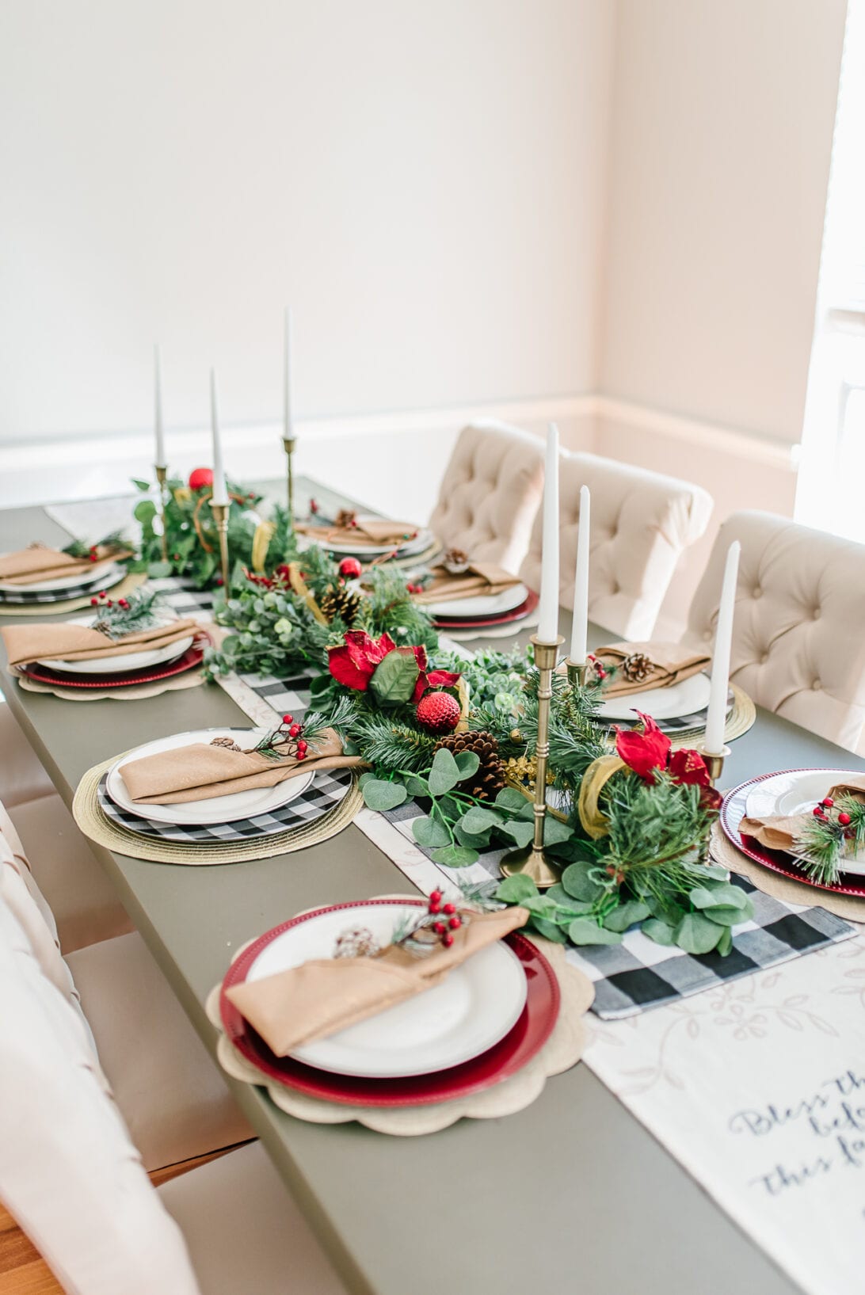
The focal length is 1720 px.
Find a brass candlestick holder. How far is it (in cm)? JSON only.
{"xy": [535, 852], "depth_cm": 194.4}
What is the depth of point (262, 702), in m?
2.524
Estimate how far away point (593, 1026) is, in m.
1.724
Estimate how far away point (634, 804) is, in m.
1.877
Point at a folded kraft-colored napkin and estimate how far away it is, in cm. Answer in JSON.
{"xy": [358, 983], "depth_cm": 169.4}
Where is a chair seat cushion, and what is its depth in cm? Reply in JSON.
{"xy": [154, 1054], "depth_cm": 218.9}
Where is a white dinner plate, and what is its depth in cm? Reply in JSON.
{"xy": [412, 1021], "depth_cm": 169.8}
